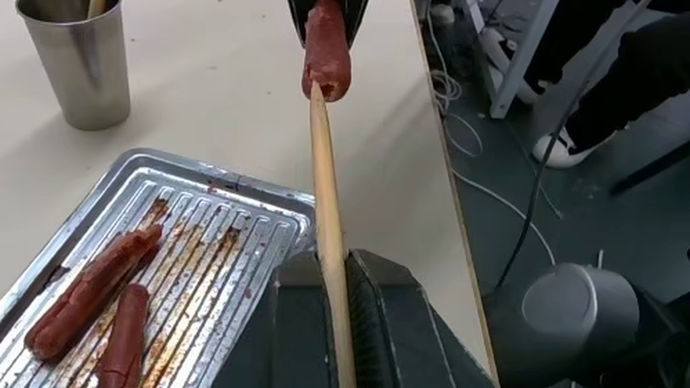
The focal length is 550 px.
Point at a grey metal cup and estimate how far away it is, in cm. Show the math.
Location: (76, 54)
Opposite edges: (44, 68), (123, 34)
Size in the image = √((123 - 44)² + (68 - 34)²) = 86 px
Physical size ≈ 5.5 cm
Depth = focal length × physical size / size in the image = 550 × 5.5 / 86 = 35.2 cm
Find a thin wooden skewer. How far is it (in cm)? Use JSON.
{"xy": [327, 213], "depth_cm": 11.1}
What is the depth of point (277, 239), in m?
0.312
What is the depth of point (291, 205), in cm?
32.8
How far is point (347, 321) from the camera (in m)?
0.085
